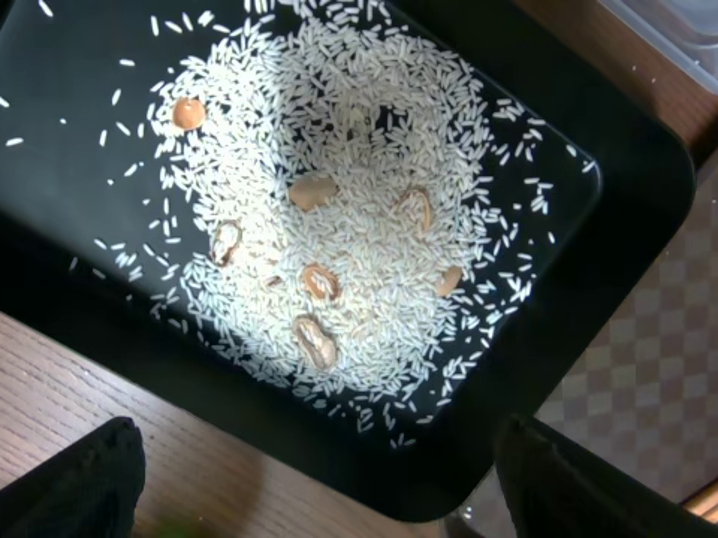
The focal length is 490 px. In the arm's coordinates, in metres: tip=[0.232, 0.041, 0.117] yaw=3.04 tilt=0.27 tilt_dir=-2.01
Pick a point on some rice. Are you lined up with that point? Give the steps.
Rice: pixel (268, 332)
Going straight down, the gripper lands at: (289, 290)
Error right in the picture ~ -0.010 m
Error up in the picture ~ -0.019 m
Picture right, in the arm's axes = (cos(yaw), sin(yaw)) = (cos(3.04), sin(3.04)) = (-0.995, 0.101)
Picture up, in the arm's axes = (-sin(yaw), cos(yaw)) = (-0.101, -0.995)
Move = error right * picture right + error up * picture up = -0.010 * (-0.995, 0.101) + (-0.019) * (-0.101, -0.995) = (0.012, 0.018) m
Goal = tip + move = (0.232, 0.041) + (0.012, 0.018) = (0.244, 0.059) m
Length of the move = sqrt(0.012**2 + 0.018**2) = 0.022 m
Lined up (within 0.02 m)? 0.022 >= 0.02, so no
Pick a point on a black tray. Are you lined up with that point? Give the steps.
Black tray: pixel (552, 372)
Going straight down, the gripper lands at: (289, 290)
Error right in the picture ~ 0.109 m
Error up in the picture ~ -0.029 m
Picture right, in the arm's axes = (cos(yaw), sin(yaw)) = (cos(3.04), sin(3.04)) = (-0.995, 0.101)
Picture up, in the arm's axes = (-sin(yaw), cos(yaw)) = (-0.101, -0.995)
Move = error right * picture right + error up * picture up = 0.109 * (-0.995, 0.101) + (-0.029) * (-0.101, -0.995) = (-0.106, 0.040) m
Goal = tip + move = (0.232, 0.041) + (-0.106, 0.040) = (0.126, 0.081) m
Length of the move = sqrt((-0.106)**2 + 0.040**2) = 0.113 m
Lined up (within 0.02 m)? 0.113 >= 0.02, so no
